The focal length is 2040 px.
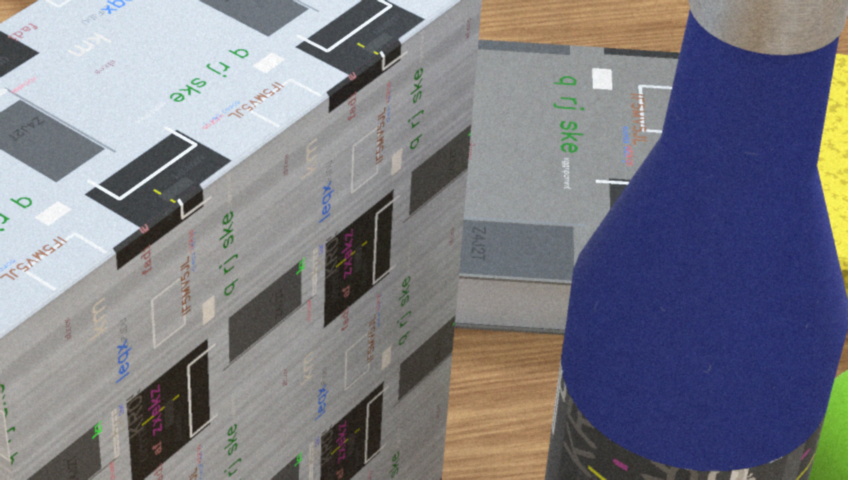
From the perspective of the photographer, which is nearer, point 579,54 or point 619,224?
point 619,224

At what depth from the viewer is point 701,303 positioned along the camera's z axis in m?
0.411

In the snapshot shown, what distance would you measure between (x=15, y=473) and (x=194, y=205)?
5.8 centimetres

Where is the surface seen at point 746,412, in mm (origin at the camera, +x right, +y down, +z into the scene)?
(67, 36, 422)

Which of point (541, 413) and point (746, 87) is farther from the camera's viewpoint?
point (541, 413)

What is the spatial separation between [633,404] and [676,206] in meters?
0.046

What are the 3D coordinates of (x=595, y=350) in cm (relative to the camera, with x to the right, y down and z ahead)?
(3.6, 2.3, 43.0)

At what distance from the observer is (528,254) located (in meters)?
0.619

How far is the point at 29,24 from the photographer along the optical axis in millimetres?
410

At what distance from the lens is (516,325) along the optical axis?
62.6cm

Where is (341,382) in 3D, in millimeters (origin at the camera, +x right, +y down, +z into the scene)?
(-19, 32, 461)

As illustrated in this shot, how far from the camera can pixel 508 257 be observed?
618 mm

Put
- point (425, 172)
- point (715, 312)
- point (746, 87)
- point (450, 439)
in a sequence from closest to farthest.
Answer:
point (746, 87)
point (715, 312)
point (425, 172)
point (450, 439)

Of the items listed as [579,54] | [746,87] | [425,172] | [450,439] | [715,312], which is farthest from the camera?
[579,54]

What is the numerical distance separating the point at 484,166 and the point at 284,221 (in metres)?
0.247

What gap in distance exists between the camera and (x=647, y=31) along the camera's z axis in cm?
74.5

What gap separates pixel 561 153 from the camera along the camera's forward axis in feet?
2.152

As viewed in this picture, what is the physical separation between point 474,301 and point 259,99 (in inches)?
9.17

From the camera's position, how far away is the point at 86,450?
0.385 meters

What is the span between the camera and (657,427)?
42.8cm

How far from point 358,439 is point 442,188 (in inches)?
2.61

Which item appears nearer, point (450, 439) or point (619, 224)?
point (619, 224)
